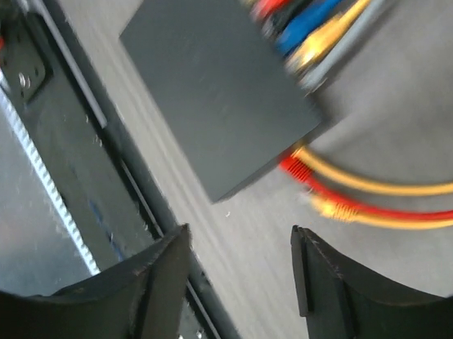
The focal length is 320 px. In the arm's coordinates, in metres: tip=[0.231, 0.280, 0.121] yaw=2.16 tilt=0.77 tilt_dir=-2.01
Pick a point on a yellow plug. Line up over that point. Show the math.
Yellow plug: at (320, 42)
Where the gripper would land: (306, 190)
Error right in the image ≈ 0.012 m
Error up in the image ≈ 0.097 m
Image right, in the arm's axes = (cos(yaw), sin(yaw)) = (cos(2.16), sin(2.16)) = (-0.556, 0.831)
Image up, in the arm's axes = (-sin(yaw), cos(yaw)) = (-0.831, -0.556)
Move = error right × image right + error up × image up = 0.012 × (-0.556, 0.831) + 0.097 × (-0.831, -0.556) = (-0.087, -0.044) m
New position = tip + move = (0.231, 0.280) + (-0.087, -0.044) = (0.144, 0.236) m
Distance to move = √((-0.087)² + (-0.044)²) = 0.097 m
Already lined up (within 0.02 m)? 0.097 ≥ 0.02, so no
